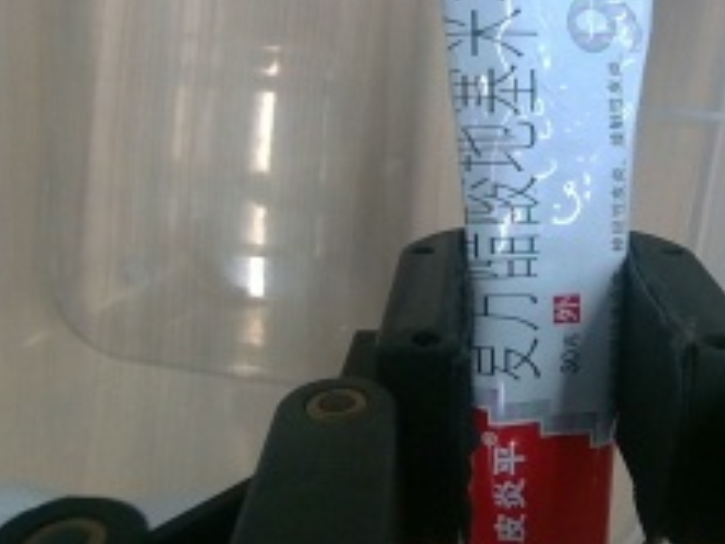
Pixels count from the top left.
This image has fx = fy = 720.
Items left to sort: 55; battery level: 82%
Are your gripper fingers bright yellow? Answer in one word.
No
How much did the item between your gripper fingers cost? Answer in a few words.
I can't tell from the photo.
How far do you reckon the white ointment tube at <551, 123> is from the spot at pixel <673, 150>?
14.3cm
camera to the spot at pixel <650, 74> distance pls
19.6cm
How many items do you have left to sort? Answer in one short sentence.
I have 55 items left to sort.
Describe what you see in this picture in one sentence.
My dark gripper is holding a white and red tube with Chinese writing on it, with a clear plastic container behind it.
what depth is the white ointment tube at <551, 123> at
7.5cm
